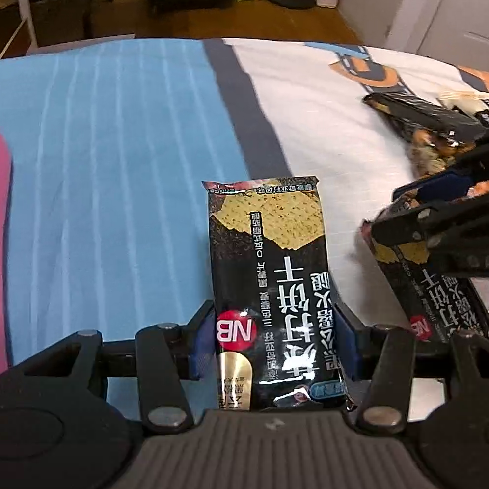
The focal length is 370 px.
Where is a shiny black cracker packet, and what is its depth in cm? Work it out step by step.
Position in the image: (273, 285)
Edges: (213, 299), (331, 291)
Size in pixels = sqrt((331 - 213)^2 + (299 - 291)^2) = 118 px
Physical size: about 4.8 cm
Depth = focal length * physical size / size in pixels = 370 * 4.8 / 118 = 15.1 cm
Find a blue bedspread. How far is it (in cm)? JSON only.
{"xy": [111, 157], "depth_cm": 26.5}
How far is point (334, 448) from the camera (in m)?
0.052
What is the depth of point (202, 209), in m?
0.254
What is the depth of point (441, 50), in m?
1.193
